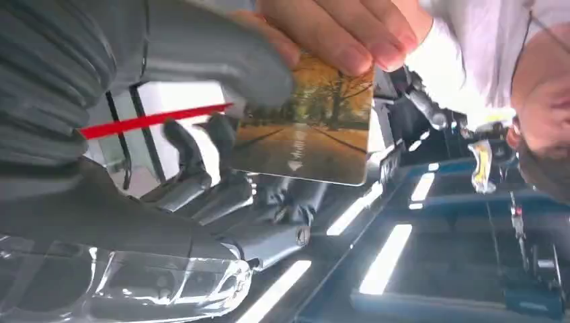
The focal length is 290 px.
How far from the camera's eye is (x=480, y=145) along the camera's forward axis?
1.39 m

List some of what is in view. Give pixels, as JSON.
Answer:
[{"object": "card", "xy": [309, 134]}]
